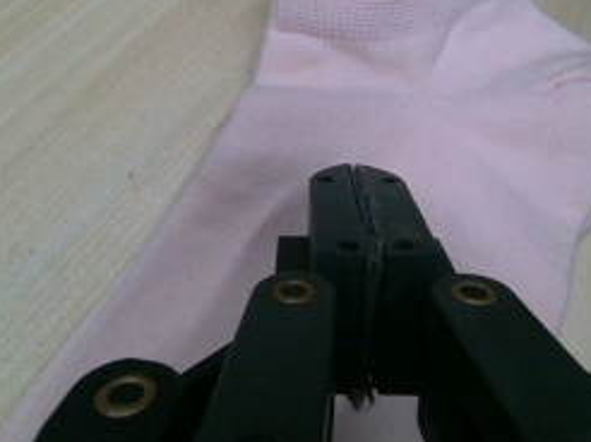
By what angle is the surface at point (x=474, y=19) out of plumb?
about 67 degrees
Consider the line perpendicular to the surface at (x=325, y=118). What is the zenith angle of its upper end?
about 1 degree
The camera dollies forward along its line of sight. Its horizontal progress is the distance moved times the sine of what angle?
about 22 degrees
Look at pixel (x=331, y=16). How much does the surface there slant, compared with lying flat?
about 33 degrees
